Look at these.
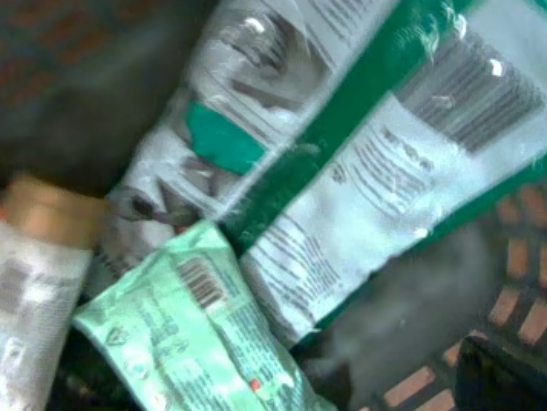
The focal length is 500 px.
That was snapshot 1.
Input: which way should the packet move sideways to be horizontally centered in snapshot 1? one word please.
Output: right
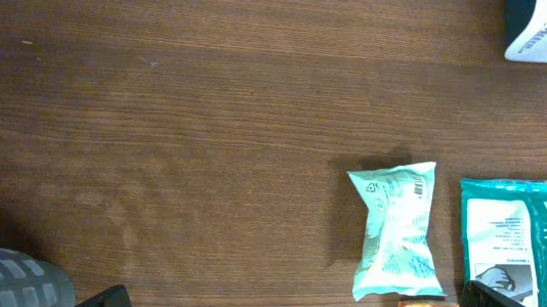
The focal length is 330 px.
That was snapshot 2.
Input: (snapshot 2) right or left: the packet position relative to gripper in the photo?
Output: right
